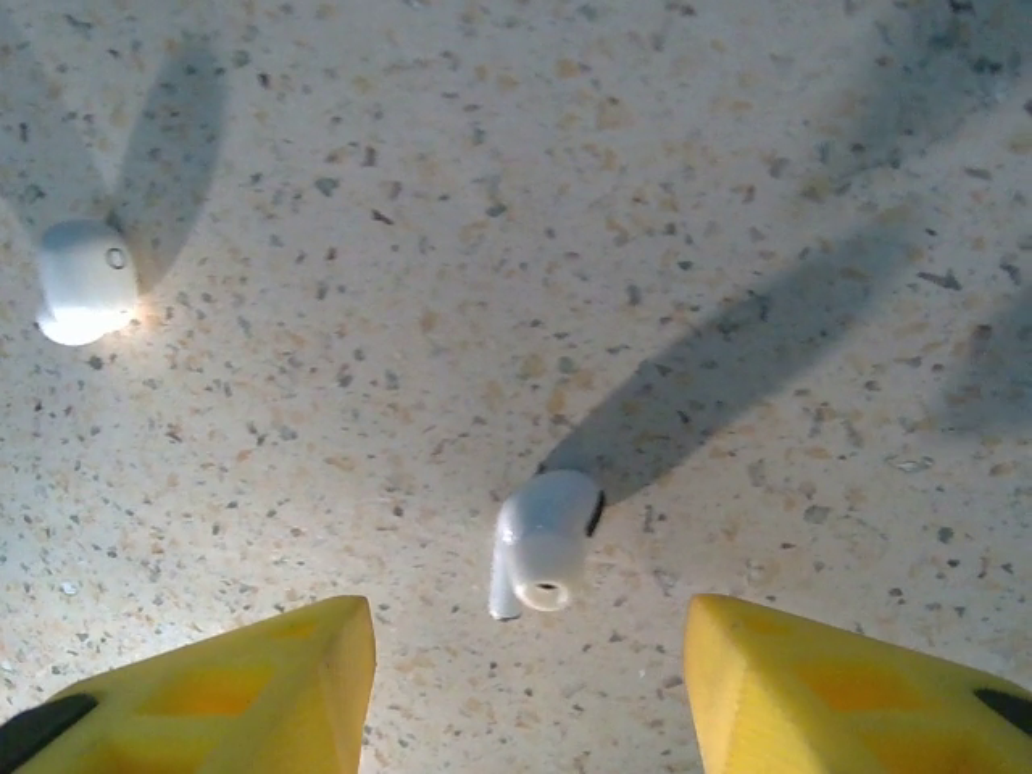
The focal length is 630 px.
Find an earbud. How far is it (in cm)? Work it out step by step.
Position in the image: (87, 270)
Opposite edges: (87, 220), (87, 342)
Size in the image = 342 - 220 = 122 px
Physical size: about 2.4 cm
Distance from the camera = focal length * physical size / size in the image = 630 * 2.4 / 122 = 12.4 cm
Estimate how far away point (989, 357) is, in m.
0.086
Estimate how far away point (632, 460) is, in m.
0.105
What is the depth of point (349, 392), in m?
0.119
